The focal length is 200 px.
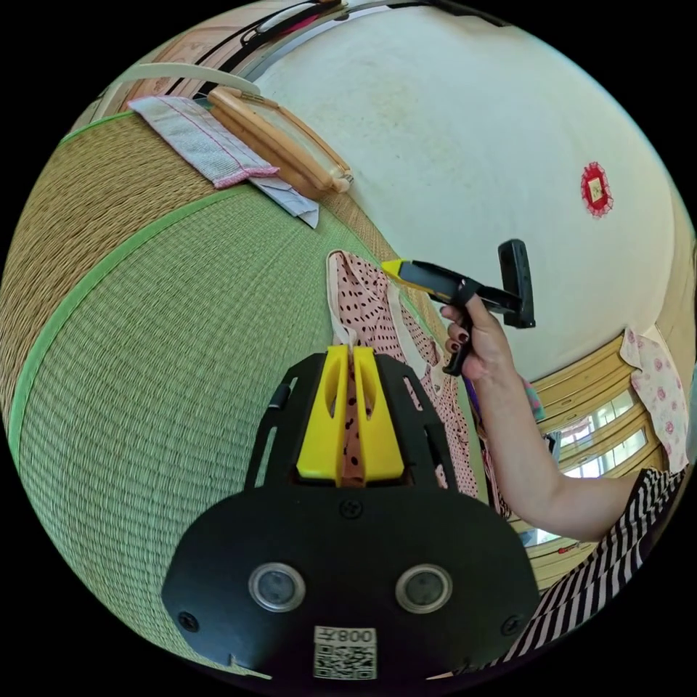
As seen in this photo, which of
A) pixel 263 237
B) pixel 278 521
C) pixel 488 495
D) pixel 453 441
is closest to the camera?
pixel 278 521

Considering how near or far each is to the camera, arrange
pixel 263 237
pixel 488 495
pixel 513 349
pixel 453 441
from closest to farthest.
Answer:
pixel 263 237 < pixel 453 441 < pixel 488 495 < pixel 513 349

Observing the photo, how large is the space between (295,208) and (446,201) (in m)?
0.790

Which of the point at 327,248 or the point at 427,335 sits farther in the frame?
the point at 427,335

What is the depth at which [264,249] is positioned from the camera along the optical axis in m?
0.245

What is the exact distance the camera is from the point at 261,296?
21.3cm

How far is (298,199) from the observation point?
365 mm

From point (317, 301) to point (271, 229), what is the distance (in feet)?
0.463

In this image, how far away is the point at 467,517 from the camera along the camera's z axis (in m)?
0.042

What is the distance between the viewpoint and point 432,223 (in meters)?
0.816

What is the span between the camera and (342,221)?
0.535m

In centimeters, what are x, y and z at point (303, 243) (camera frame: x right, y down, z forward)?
(-8.4, -20.0, 32.8)

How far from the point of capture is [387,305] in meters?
0.492

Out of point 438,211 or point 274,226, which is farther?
point 438,211

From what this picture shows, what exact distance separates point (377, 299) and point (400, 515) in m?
0.441

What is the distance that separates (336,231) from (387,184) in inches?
20.29

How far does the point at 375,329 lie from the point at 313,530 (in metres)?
0.371

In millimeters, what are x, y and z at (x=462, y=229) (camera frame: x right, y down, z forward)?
(551, -623, 810)

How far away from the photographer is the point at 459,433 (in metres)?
0.634

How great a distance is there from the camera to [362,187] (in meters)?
0.712

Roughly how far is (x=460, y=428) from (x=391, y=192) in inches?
39.75

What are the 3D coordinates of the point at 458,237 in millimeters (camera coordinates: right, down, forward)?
(541, -596, 843)
